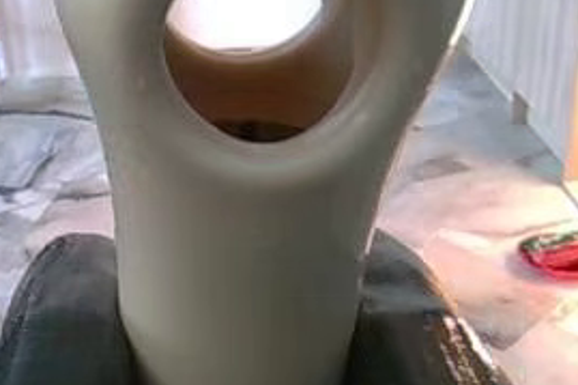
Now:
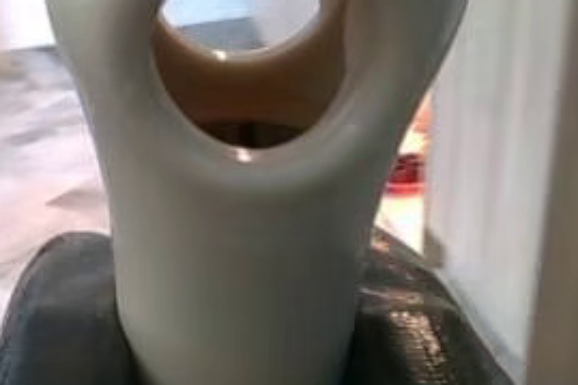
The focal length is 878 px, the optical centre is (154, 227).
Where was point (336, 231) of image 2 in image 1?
on the gripper
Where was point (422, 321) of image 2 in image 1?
on the gripper
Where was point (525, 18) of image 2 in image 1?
out of view
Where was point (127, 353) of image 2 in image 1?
on the gripper
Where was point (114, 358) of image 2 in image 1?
on the gripper
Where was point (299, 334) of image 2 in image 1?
on the gripper
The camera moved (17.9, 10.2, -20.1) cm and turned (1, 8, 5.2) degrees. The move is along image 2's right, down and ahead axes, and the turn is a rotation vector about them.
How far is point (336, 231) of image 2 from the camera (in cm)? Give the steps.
Match in image 1: it moves with the camera, so can't triangulate
Depth by eye ≈ 6.4 cm
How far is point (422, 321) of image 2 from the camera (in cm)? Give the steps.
Match in image 1: it moves with the camera, so can't triangulate
Depth by eye ≈ 7.4 cm
